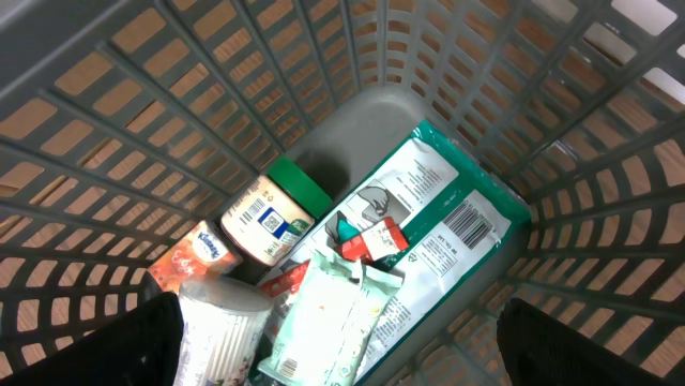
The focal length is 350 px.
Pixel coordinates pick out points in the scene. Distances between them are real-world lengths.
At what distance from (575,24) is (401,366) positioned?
280 mm

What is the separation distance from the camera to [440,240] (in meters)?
0.322

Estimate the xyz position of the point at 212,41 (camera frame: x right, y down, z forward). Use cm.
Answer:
(-8.1, -9.3, 21.1)

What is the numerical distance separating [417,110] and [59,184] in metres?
0.308

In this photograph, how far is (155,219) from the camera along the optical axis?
0.998 ft

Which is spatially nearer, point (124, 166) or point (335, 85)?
point (124, 166)

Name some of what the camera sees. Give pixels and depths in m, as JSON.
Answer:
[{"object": "green-lidded jar", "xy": [272, 214], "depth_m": 0.294}, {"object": "green-and-white pouch", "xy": [450, 214], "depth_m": 0.327}]

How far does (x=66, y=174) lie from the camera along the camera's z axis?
21.1 centimetres

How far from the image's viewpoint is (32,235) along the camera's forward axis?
0.227m

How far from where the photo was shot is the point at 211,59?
0.221 meters

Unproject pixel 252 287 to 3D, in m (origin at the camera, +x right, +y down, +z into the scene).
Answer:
(-0.088, 0.090, 0.330)

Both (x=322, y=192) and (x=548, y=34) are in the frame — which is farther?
(x=322, y=192)

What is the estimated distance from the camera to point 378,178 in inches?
13.70

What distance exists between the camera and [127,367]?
0.073m

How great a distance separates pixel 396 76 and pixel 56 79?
10.87 inches

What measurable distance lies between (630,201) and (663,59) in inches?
3.39

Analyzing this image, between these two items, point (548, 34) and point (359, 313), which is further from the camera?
point (359, 313)

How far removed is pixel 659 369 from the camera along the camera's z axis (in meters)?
0.126
